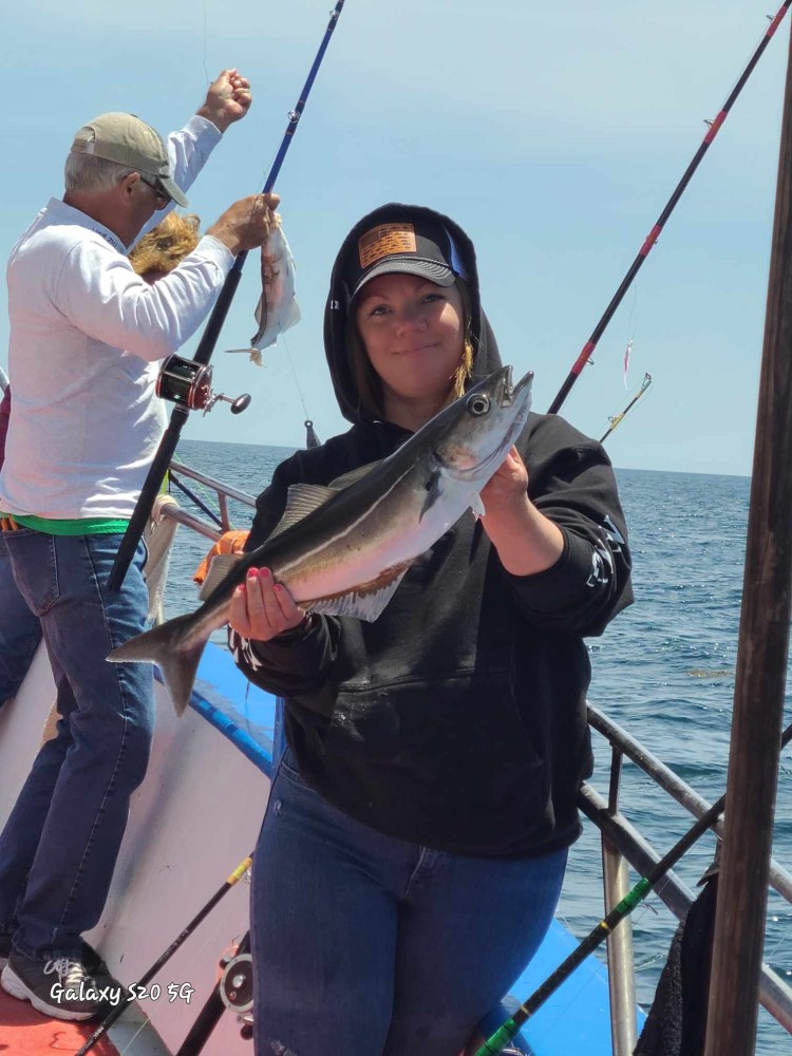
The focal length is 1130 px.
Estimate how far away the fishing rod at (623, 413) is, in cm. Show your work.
Edges: (651, 375), (599, 441)
Physical size ≈ 35.1 cm
Size in the image = √((651 − 599)² + (441 − 375)²) = 84 px
Depth = focal length × physical size ÷ size in the image = 1130 × 35.1 ÷ 84 = 472.2 cm
